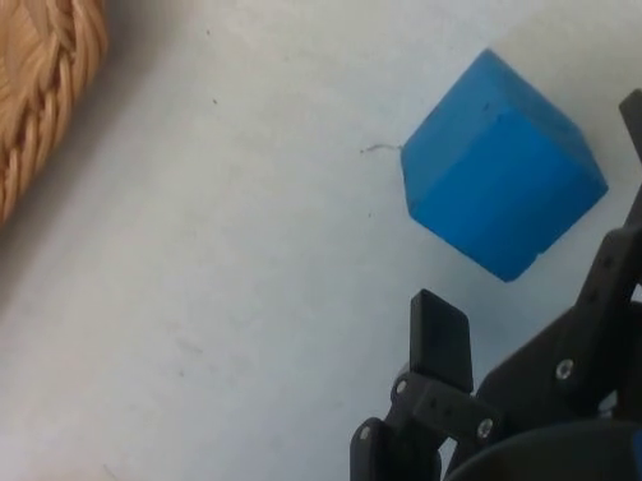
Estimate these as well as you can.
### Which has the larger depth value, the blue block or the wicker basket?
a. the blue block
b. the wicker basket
a

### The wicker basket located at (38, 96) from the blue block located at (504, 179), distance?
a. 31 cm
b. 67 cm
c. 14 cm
c

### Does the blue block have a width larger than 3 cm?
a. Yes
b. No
a

